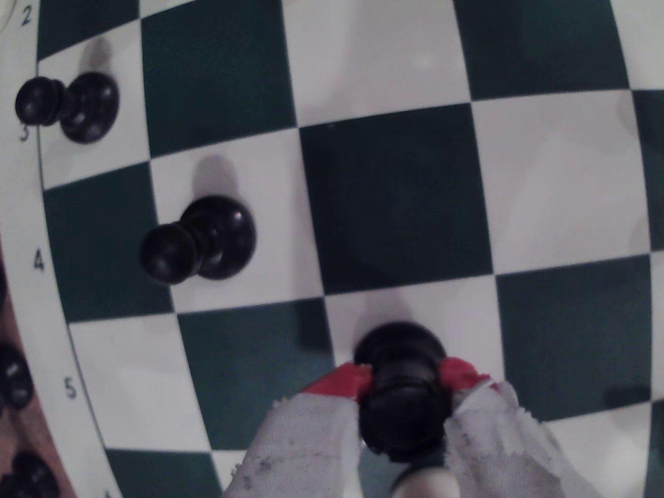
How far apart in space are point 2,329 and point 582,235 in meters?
0.165

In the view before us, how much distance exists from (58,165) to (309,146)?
7.0 cm

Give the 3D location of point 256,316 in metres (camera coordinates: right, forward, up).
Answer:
(-0.017, 0.129, -0.015)

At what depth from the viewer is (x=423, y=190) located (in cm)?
11.9

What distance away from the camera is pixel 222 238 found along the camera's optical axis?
119mm

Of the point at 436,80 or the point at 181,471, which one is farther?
the point at 181,471

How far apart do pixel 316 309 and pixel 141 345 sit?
4.8cm

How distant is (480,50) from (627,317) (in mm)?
68

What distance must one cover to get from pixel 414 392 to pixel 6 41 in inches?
6.03

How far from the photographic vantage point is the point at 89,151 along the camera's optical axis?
0.431 ft

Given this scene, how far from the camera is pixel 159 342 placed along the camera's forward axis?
13.5 centimetres

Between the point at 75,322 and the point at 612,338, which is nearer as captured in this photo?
the point at 612,338

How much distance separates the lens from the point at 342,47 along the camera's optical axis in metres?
0.117

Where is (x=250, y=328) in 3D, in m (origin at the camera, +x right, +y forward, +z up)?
(-0.019, 0.130, -0.018)

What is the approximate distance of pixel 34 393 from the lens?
0.147 meters

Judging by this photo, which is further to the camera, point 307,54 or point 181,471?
point 181,471

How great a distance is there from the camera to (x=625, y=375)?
4.56 inches

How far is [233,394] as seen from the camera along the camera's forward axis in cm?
13.3

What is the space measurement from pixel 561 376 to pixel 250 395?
0.073 metres

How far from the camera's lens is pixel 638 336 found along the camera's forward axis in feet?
0.374

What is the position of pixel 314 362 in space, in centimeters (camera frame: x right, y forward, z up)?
(-0.4, 12.8, -2.6)
